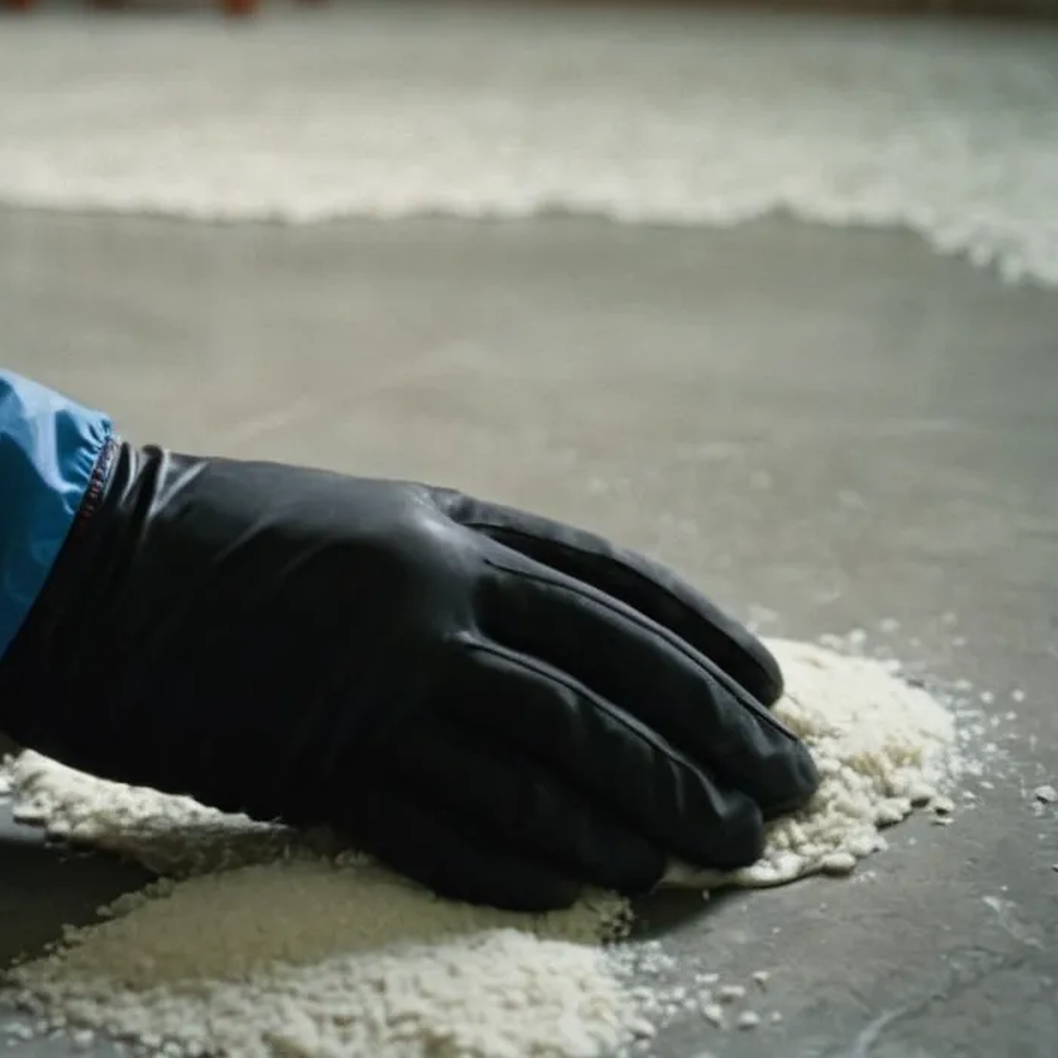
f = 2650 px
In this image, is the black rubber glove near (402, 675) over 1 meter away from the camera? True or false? false
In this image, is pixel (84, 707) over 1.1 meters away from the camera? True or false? false
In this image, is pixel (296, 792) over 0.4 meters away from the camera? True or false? true
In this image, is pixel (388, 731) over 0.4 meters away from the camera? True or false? true
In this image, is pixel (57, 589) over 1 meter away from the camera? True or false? false
